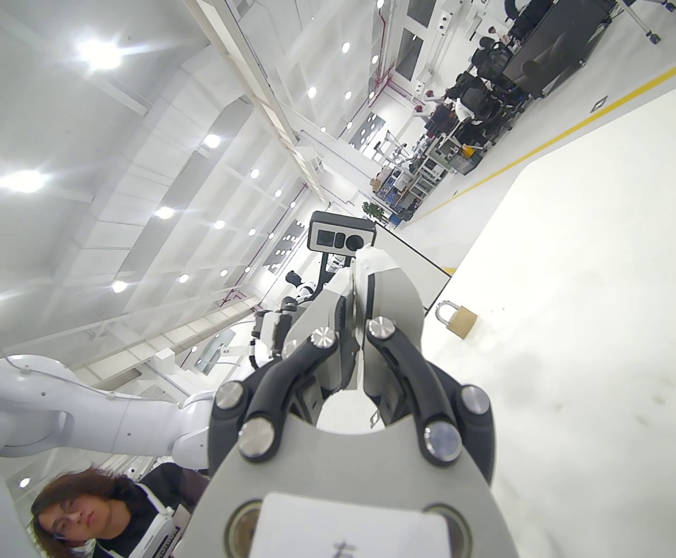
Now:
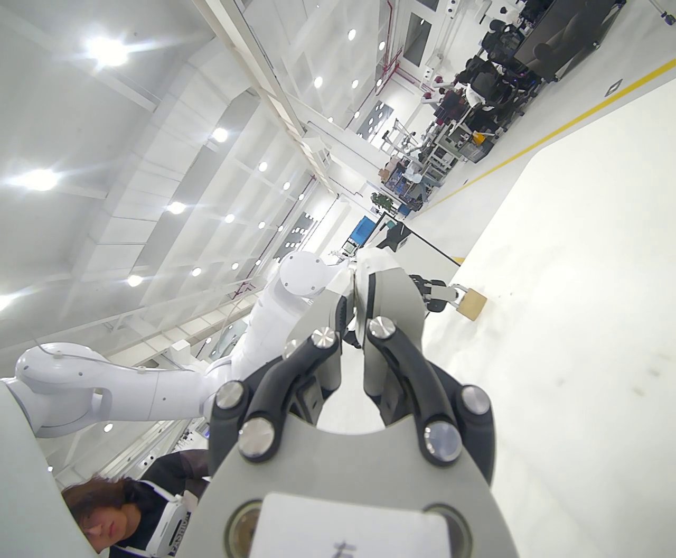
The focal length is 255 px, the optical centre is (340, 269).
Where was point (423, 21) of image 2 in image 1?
[415, 37]
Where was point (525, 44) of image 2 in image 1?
[514, 61]
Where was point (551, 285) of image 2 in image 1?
[543, 302]
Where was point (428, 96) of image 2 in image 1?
[419, 109]
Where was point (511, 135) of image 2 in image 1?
[499, 148]
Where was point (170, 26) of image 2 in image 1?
[164, 31]
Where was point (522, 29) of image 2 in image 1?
[510, 47]
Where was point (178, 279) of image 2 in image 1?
[164, 285]
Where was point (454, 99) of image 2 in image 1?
[444, 113]
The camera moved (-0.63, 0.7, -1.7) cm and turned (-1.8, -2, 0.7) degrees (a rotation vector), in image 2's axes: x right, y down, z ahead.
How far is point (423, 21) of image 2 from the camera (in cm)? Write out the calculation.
Same point in image 1: (415, 37)
Lens distortion: too large to triangulate
Depth by eye ~ 510.1 cm
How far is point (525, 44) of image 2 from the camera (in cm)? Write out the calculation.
Same point in image 1: (514, 61)
Lens distortion: too large to triangulate
Depth by eye ~ 293.9 cm
